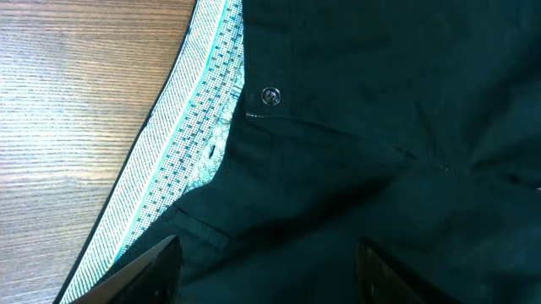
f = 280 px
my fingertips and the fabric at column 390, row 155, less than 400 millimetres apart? yes
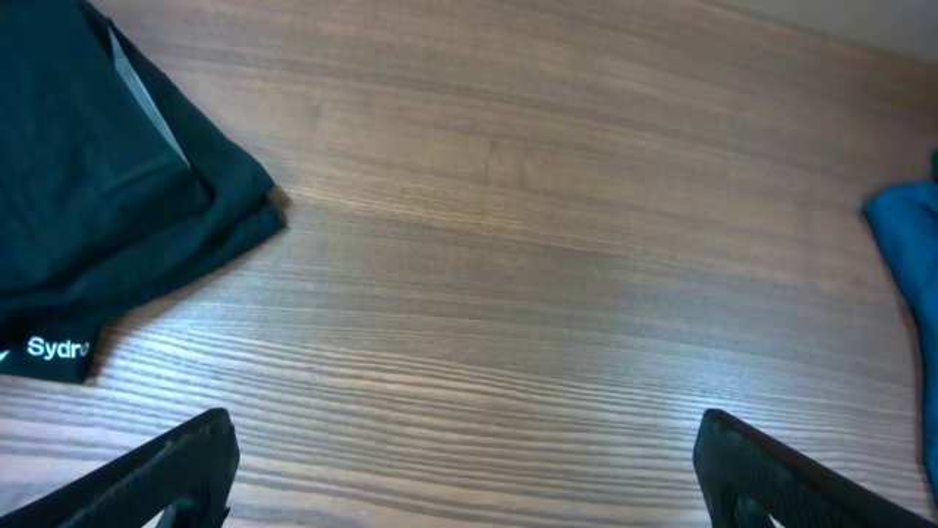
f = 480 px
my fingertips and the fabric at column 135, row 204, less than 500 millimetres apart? yes
